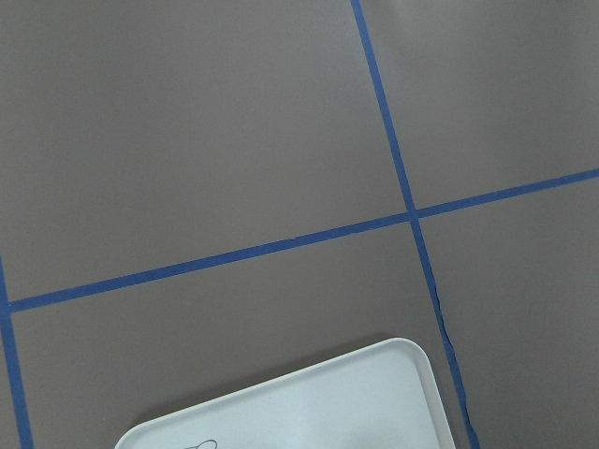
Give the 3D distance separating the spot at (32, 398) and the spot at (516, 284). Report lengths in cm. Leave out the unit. 48.9
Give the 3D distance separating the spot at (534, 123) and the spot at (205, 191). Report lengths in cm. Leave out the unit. 38.8
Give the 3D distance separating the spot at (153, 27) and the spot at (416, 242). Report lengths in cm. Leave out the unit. 35.2
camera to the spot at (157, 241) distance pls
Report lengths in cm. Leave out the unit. 41.6
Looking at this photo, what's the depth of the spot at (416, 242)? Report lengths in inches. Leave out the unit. 18.3
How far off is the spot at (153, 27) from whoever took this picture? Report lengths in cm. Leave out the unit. 44.4
